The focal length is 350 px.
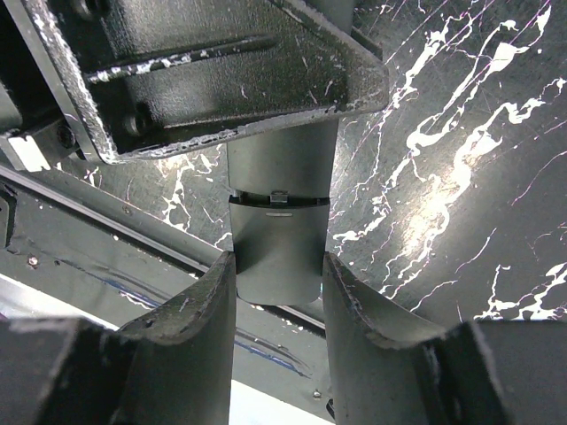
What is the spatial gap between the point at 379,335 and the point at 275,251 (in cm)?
8.1

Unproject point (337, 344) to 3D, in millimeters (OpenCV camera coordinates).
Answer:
(15, 38, 101)

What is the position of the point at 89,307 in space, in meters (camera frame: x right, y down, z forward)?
(-0.227, 0.105, 0.395)

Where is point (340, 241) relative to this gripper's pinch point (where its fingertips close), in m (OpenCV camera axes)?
(0.051, 0.004, 0.170)

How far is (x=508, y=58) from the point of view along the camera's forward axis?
0.238 meters

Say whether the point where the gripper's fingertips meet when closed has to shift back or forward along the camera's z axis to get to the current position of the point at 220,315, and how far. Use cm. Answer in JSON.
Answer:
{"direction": "back", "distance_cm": 5.7}

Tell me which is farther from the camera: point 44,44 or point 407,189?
point 407,189

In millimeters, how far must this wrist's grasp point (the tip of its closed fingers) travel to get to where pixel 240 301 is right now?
234

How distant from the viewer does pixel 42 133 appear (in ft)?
0.276

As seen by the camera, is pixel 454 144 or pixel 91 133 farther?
pixel 454 144

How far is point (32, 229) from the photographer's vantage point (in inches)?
14.07

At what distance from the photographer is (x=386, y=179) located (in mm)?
288

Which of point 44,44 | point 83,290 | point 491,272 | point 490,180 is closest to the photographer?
point 44,44

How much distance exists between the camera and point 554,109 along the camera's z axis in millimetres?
248

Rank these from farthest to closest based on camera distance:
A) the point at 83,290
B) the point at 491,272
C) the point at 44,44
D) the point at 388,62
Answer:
1. the point at 83,290
2. the point at 491,272
3. the point at 388,62
4. the point at 44,44

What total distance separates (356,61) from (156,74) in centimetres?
5.5

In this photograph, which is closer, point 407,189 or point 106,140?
point 106,140

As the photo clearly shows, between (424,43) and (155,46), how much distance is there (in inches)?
8.34

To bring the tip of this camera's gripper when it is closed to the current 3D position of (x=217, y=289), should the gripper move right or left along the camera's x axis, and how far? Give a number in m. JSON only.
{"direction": "left", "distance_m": 0.018}

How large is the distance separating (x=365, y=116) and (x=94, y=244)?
29.4 centimetres

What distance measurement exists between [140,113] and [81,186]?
27.8 cm

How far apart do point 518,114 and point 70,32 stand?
282 mm

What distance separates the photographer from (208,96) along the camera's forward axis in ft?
0.326

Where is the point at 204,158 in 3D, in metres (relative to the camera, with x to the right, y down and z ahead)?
(-0.072, -0.050, 0.300)

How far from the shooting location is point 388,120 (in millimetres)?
267

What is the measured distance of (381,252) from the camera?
1.047 feet

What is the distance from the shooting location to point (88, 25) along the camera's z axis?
8.4 cm
